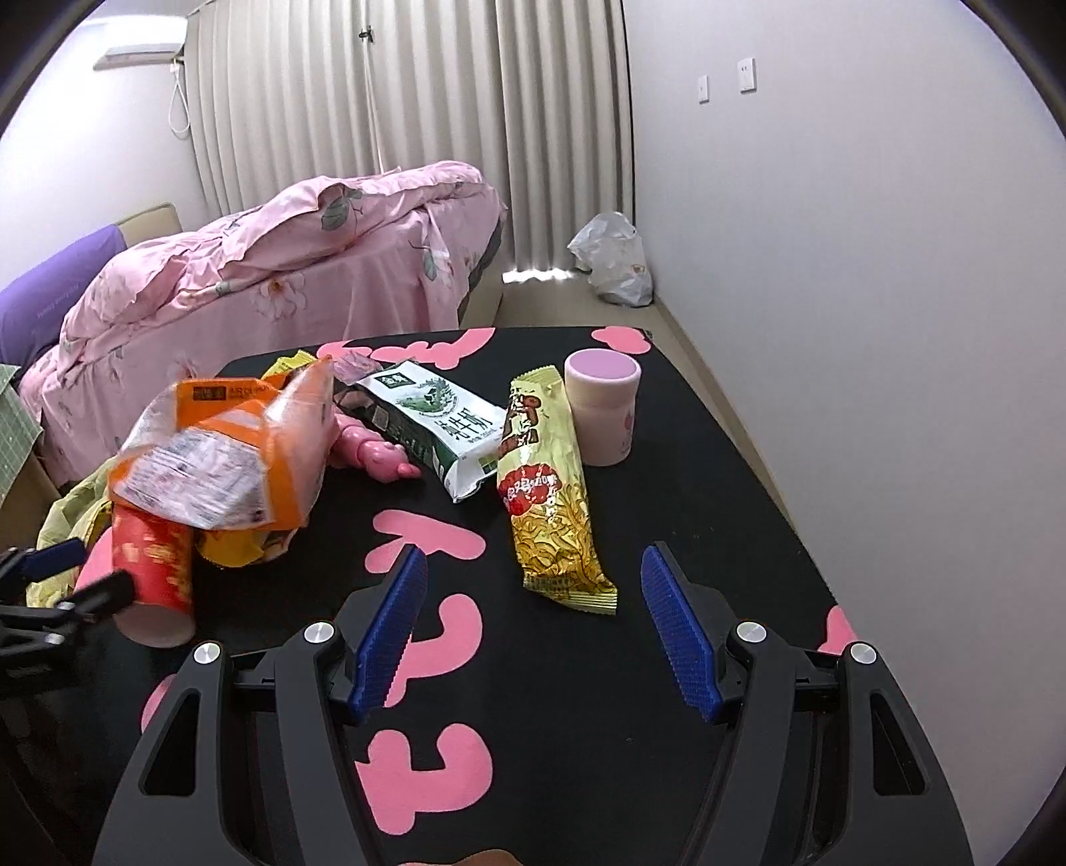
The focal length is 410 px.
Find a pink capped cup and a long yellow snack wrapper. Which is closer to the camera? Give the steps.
Pink capped cup: at (603, 406), depth ≈ 25.5 cm
Long yellow snack wrapper: at (546, 479), depth ≈ 21.0 cm
Depths: 21.0 < 25.5
Closer to the camera: long yellow snack wrapper
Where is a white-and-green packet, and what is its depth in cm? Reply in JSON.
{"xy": [433, 420], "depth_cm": 26.9}
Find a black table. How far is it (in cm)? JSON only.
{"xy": [699, 506], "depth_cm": 24.8}
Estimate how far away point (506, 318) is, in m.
1.713
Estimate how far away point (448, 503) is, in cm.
25.1
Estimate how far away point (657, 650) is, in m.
0.173
